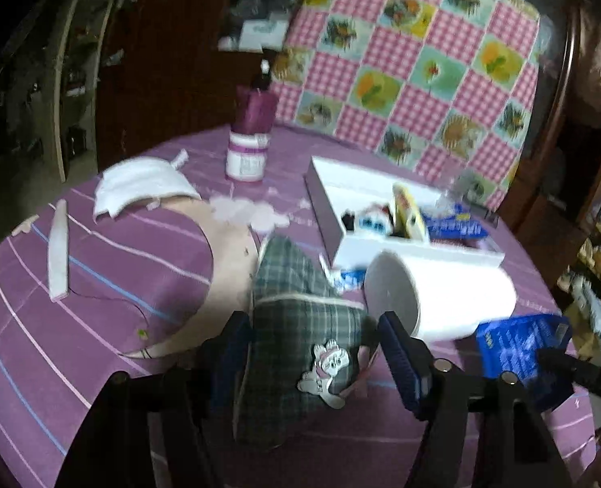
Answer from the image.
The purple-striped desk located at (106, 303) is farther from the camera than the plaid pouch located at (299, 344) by 0.027 m.
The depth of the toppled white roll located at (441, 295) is 0.149 m.
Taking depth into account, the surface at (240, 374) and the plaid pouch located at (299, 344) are 0.033 m apart.
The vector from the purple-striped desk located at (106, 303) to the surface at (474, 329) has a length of 0.297 m.
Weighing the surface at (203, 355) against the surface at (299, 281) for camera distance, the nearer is the surface at (203, 355).
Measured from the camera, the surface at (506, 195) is 0.554 m away.
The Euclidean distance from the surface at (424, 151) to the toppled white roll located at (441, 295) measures 0.575 m.
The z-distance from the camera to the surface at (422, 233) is 0.237 m.
